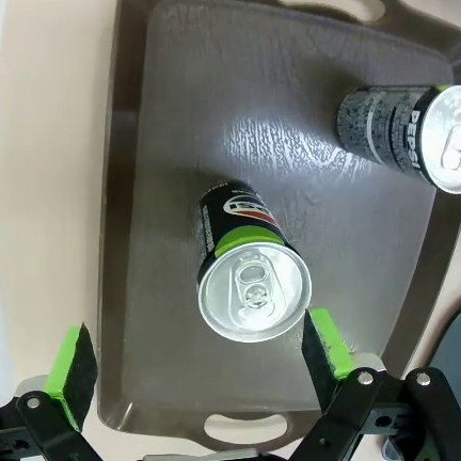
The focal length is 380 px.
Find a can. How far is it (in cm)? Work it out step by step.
Position in the image: (253, 279)
Opposite edges: (203, 261), (303, 261)
Apparent size = 303 - 203 = 100 px
True size: about 4.5 cm
Depth = focal length * true size / apparent size = 380 * 4.5 / 100 = 17.1 cm
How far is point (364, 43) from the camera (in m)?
0.234
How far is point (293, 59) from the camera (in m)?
0.240
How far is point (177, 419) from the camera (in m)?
0.343
